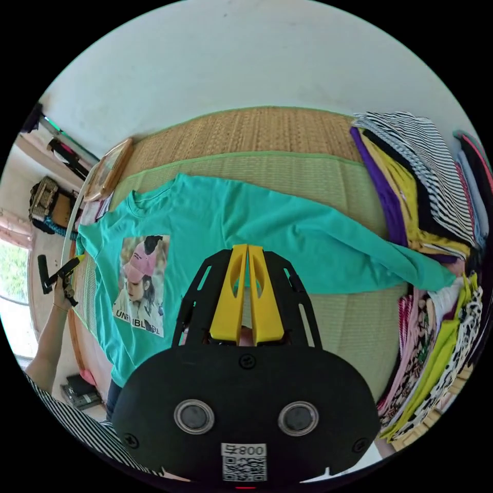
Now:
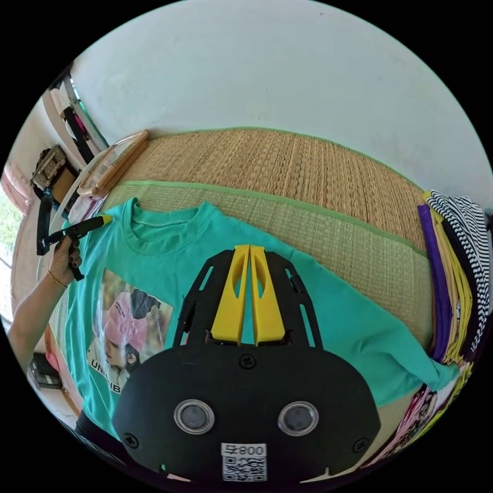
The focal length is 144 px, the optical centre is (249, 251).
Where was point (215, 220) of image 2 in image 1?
[185, 180]
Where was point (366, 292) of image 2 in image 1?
[292, 195]
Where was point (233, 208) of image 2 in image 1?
[199, 169]
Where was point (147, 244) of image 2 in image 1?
[149, 209]
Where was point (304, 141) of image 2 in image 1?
[245, 113]
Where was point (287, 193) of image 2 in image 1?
[231, 150]
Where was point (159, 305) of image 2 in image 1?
[162, 238]
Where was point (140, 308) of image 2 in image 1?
[151, 246]
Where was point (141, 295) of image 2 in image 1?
[151, 238]
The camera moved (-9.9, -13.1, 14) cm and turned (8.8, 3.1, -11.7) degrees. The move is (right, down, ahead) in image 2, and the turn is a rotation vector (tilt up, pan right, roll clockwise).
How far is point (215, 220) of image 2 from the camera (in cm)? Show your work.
In image 1: (185, 180)
Lens distortion: too large to triangulate
Estimated depth ≈ 25.7 cm
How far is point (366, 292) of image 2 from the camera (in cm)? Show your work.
In image 1: (292, 195)
Lens distortion: too large to triangulate
Estimated depth ≈ 19.5 cm
